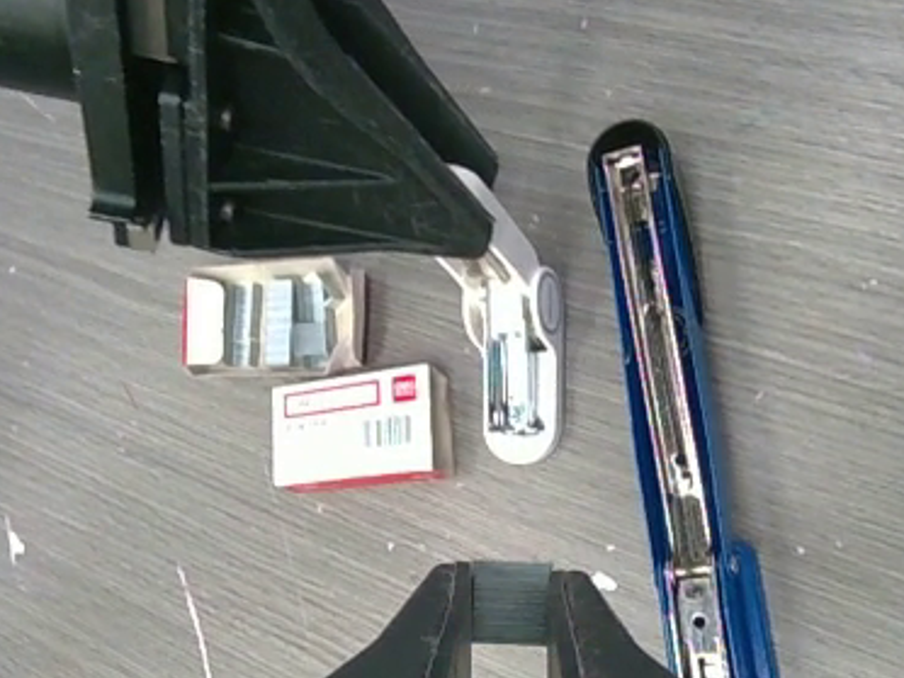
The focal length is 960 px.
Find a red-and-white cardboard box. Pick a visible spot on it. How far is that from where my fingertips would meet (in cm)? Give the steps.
Where the fingertips would meet: pixel (510, 589), depth ≈ 14.9 cm
Red-and-white cardboard box: pixel (360, 428), depth ≈ 34.6 cm
Ahead = object depth - fingertip depth = 34.6 - 14.9 = 19.7 cm
Right of the fingertips ≈ -5.7 cm
Down from the fingertips ≈ -3.5 cm
Total distance = √(ahead² + right² + down²) = √(19.7² + (-5.7)² + (-3.5)²) = 20.8 cm
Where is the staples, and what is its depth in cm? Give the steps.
Pixel: (509, 606)
Opposite edges: (510, 565), (510, 645)
Span in the image = 645 - 565 = 80 px
Real span ≈ 1.2 cm
Distance = focal length · real span / span in the image = 960 · 1.2 / 80 = 14.4 cm
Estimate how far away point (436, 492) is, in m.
0.353
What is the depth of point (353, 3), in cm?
23.5
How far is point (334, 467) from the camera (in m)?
0.349
